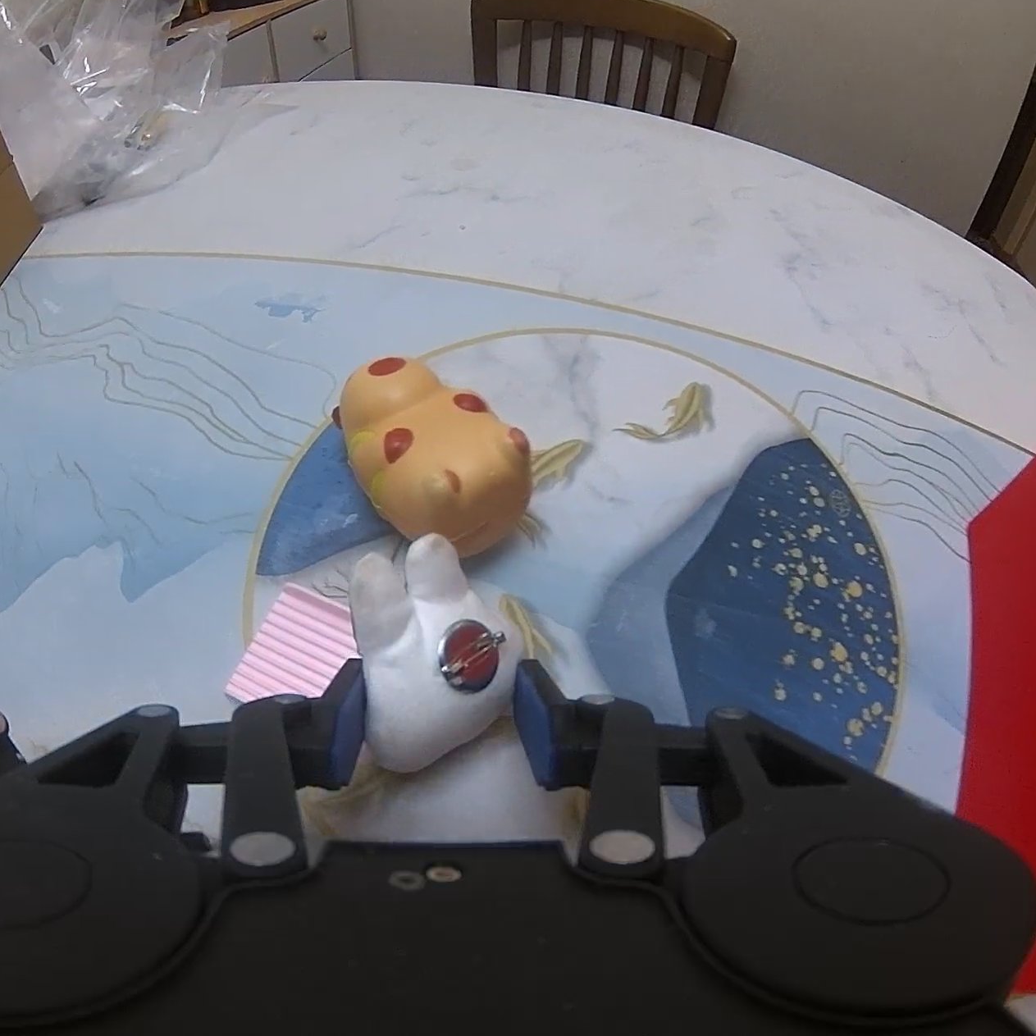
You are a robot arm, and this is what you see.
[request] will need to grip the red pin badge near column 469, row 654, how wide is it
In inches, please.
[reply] around 0.5 inches
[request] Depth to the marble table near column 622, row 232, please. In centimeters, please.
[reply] around 30.7 centimeters
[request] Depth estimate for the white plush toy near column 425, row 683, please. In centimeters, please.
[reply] around 12.4 centimeters
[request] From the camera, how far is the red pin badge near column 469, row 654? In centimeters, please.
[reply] around 12.4 centimeters
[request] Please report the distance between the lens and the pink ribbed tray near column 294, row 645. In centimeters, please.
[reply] around 18.8 centimeters
